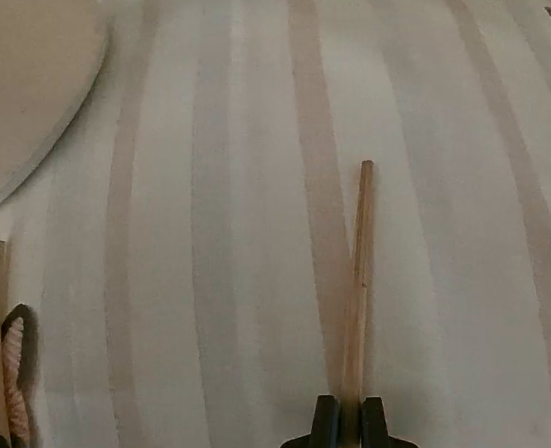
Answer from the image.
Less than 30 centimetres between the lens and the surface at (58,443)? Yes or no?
yes
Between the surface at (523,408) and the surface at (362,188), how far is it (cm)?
9.6
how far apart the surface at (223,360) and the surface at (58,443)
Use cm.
8.7
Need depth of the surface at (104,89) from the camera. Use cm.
17.7
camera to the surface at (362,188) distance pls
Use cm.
13.4
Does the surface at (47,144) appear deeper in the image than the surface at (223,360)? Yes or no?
yes
